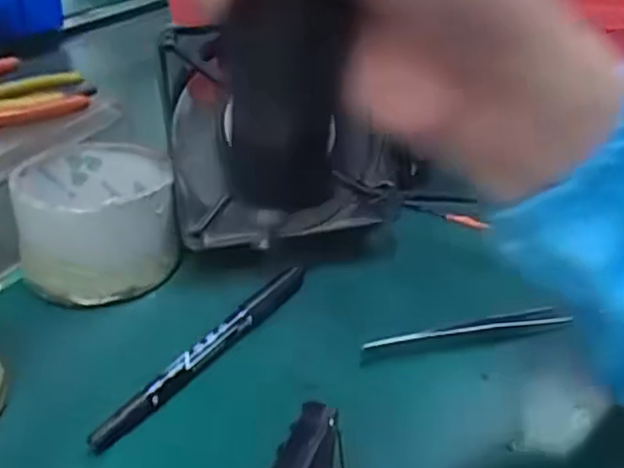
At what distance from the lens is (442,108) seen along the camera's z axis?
0.186 m

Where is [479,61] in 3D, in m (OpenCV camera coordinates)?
(0.043, -0.044, 0.173)

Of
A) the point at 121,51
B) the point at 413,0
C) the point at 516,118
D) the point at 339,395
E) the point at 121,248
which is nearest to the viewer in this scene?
the point at 413,0

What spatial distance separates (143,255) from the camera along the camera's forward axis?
13.87 inches

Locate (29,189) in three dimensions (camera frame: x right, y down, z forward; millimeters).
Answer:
(-150, -24, 362)

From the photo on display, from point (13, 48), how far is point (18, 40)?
0.012m

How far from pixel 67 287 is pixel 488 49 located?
0.818 feet

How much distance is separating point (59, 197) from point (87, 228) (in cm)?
6.5

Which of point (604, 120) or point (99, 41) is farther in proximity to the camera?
point (99, 41)

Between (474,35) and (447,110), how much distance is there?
0.024 m

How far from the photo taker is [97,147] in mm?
389

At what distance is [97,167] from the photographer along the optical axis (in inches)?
15.62

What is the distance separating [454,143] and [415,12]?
43mm

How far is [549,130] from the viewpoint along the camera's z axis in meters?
0.188

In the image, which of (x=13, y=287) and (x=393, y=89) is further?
(x=13, y=287)

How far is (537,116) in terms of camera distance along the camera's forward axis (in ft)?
0.606

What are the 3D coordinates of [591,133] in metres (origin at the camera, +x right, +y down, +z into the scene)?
(0.079, -0.028, 0.189)

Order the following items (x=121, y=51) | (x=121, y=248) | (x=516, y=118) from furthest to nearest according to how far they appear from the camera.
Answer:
(x=121, y=51)
(x=121, y=248)
(x=516, y=118)

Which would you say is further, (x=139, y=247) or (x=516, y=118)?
(x=139, y=247)

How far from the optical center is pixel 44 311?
353mm

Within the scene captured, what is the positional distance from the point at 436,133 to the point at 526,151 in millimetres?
26

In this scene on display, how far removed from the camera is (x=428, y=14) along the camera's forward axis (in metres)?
0.167

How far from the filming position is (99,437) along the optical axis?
0.266 meters
